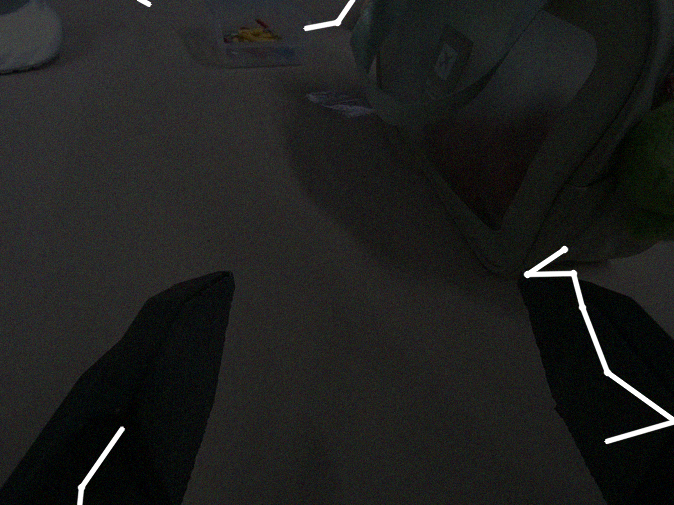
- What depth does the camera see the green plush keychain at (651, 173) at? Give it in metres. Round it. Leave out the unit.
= 0.16
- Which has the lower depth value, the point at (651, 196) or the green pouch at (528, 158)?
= point at (651, 196)
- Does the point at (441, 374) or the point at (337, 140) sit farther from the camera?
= point at (337, 140)
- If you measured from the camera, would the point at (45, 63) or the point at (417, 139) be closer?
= point at (417, 139)
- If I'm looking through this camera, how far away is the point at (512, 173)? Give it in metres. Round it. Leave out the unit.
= 0.21
